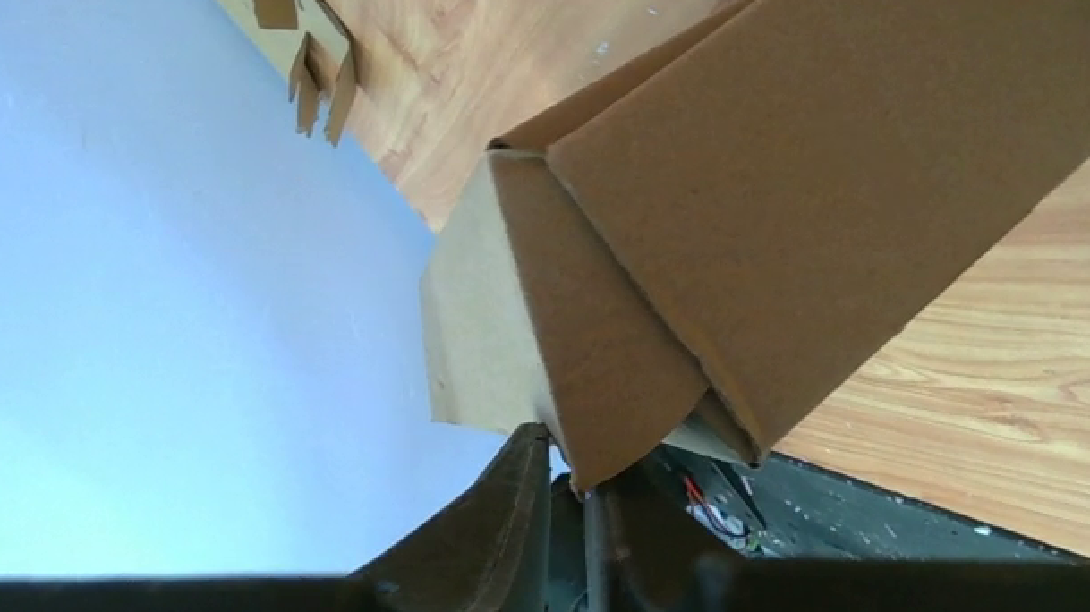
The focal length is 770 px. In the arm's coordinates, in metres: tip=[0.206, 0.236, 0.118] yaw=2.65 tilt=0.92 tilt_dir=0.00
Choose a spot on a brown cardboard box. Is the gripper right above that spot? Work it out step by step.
Brown cardboard box: at (713, 228)
Going straight down, the gripper lands at: (908, 118)
Gap right in the image: about 0.004 m
Gap up in the image: about 0.056 m (measured parallel to the ground, though from here the point appears below the landing spot)
Image right, in the arm's axes = (cos(yaw), sin(yaw)) = (cos(2.65), sin(2.65)) = (-0.882, 0.472)
Image up, in the arm's axes = (-sin(yaw), cos(yaw)) = (-0.472, -0.882)
Move = gap right * image right + gap up * image up = 0.004 * (-0.882, 0.472) + 0.056 * (-0.472, -0.882) = (-0.030, -0.048) m
Target = tip + move = (0.206, 0.236) + (-0.030, -0.048) = (0.176, 0.188) m
Length of the move = sqrt((-0.030)^2 + (-0.048)^2) = 0.057 m
Lined up (within 0.02 m)? 0.057 >= 0.02, so no
